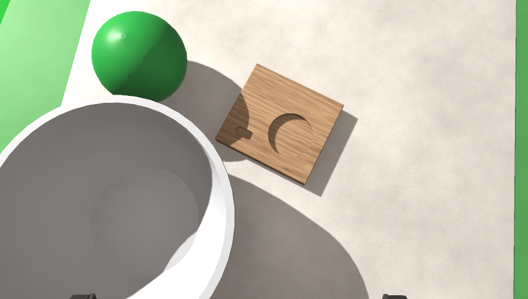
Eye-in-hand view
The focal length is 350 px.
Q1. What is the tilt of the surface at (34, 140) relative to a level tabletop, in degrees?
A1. ~89°

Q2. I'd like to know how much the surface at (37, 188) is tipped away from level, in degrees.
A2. ~73°

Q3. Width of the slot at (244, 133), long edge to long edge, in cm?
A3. ~0.6 centimetres

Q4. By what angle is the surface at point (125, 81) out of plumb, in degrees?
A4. ~40°

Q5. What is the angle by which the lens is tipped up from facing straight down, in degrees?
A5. ~12°

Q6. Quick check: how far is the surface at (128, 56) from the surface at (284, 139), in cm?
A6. ~10.7 centimetres

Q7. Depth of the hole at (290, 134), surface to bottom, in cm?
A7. ~0.4 centimetres

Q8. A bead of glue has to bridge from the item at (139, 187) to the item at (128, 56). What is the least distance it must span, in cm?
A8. ~1.1 centimetres

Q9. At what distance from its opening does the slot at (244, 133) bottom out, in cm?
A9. ~0.3 centimetres

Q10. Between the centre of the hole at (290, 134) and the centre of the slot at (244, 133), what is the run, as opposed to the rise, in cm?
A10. ~3.1 centimetres

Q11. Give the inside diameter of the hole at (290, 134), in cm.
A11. ~3.0 centimetres

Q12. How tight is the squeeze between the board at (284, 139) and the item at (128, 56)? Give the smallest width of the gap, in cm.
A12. ~3.6 centimetres

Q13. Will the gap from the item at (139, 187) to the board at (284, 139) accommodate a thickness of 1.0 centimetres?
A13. yes

